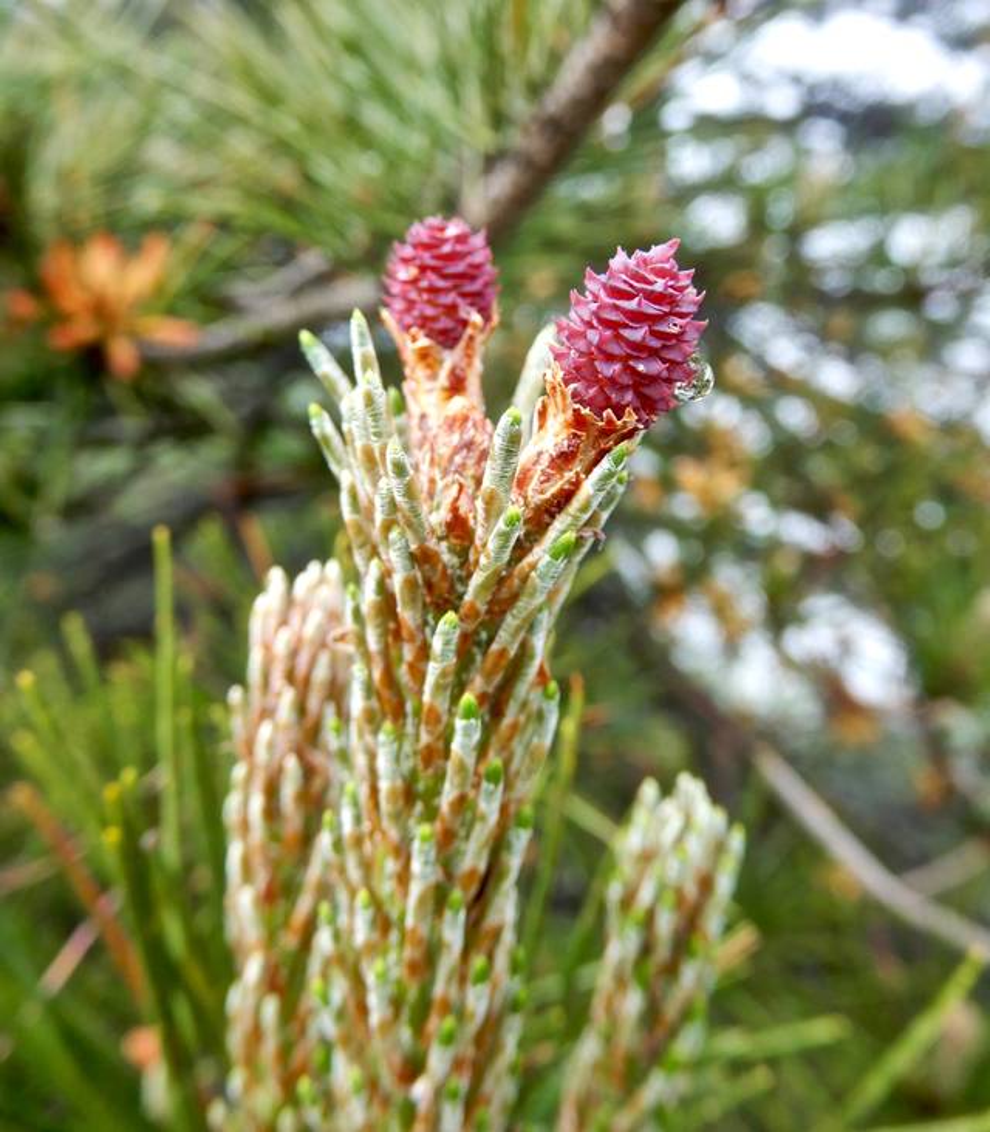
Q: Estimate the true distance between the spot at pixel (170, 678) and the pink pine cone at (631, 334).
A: 0.059 meters.
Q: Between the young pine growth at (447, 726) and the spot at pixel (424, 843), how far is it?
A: 0.009 meters.
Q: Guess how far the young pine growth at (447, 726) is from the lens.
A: 0.120 meters.
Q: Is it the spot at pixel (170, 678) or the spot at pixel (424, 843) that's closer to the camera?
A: The spot at pixel (424, 843).
